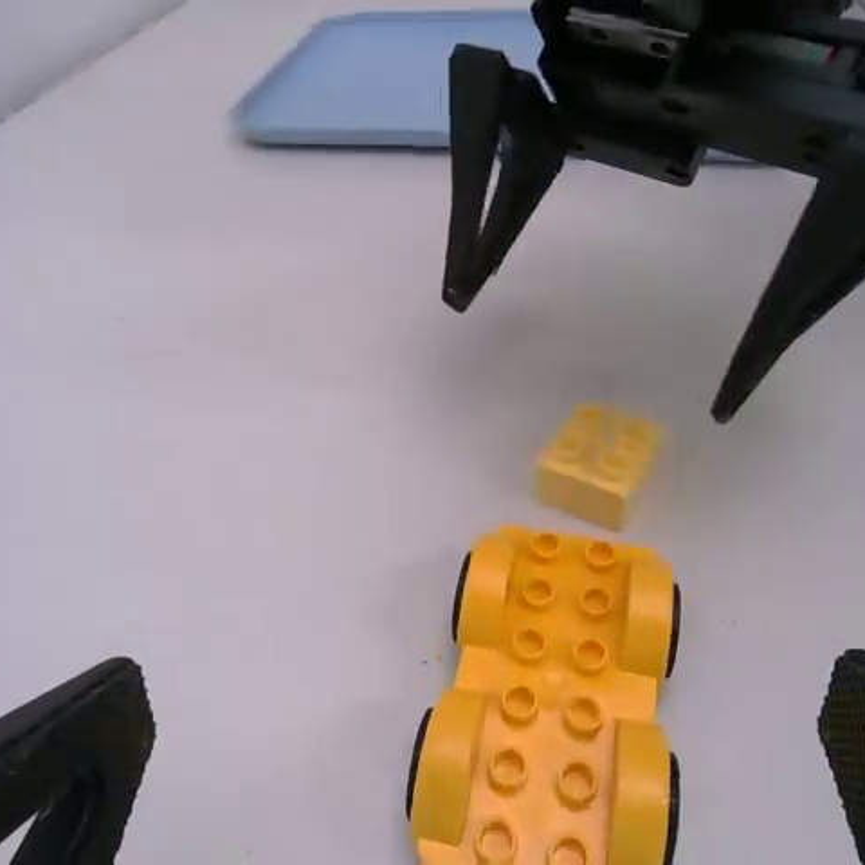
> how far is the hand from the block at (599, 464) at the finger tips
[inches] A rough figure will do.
The fingertips are 6 inches from the block at (599, 464).
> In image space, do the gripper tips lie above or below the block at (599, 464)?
The gripper tips appear below the block at (599, 464) in the photo.
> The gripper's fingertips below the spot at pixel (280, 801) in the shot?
No.
